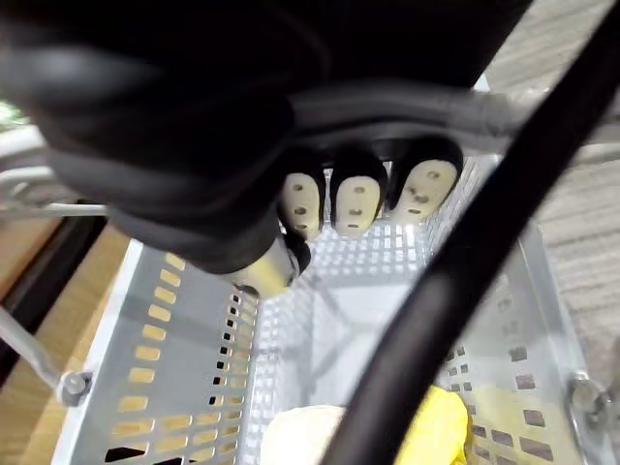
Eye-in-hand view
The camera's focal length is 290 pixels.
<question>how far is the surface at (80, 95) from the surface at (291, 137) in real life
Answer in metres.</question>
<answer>0.042 metres</answer>
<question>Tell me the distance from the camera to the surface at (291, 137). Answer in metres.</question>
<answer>0.072 metres</answer>
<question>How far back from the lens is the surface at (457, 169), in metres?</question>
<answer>0.081 metres</answer>
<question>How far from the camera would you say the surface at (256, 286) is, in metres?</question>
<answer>0.102 metres</answer>
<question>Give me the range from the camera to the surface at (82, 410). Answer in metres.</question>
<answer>0.168 metres</answer>
